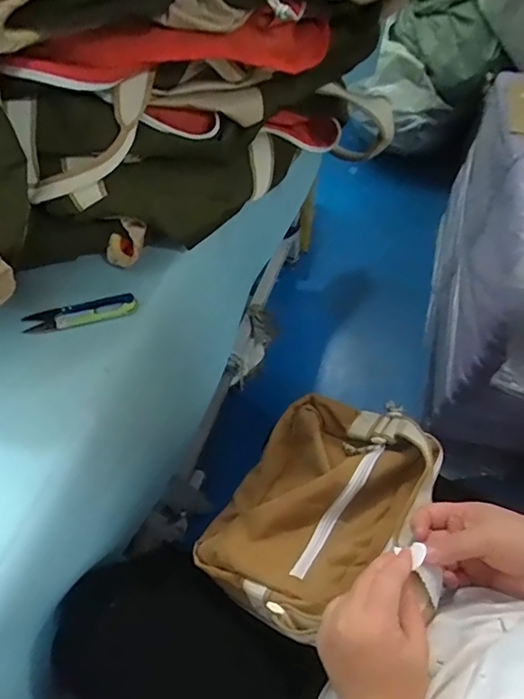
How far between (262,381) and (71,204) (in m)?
0.953

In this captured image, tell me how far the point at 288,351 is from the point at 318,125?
2.785 feet

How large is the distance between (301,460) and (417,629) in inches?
9.98

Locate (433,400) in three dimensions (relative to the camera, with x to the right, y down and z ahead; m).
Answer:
(0.475, 0.141, 1.412)

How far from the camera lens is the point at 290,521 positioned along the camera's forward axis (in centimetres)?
55.6

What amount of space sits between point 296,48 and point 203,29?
0.097 meters

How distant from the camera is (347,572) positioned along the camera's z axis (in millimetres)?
512

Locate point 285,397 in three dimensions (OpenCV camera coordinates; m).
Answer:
(0.066, 0.134, 1.416)

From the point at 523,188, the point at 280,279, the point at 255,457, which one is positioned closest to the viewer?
the point at 523,188

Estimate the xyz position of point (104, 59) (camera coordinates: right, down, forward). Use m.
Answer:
(-0.143, -0.264, 0.464)

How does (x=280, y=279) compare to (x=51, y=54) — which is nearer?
(x=51, y=54)

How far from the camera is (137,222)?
1.669 feet

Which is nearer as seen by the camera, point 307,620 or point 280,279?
point 307,620

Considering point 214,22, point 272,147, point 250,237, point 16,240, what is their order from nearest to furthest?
point 214,22 < point 16,240 < point 272,147 < point 250,237

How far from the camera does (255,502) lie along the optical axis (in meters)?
0.622

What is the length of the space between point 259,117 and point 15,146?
0.235m

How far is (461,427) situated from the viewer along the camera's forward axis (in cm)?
105.7

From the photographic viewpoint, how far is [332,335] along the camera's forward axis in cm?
148.3

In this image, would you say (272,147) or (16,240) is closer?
(16,240)

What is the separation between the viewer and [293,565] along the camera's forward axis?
51.0 cm

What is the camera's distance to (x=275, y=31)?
483mm

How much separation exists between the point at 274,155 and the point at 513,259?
1.476 feet

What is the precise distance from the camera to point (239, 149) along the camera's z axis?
537 millimetres
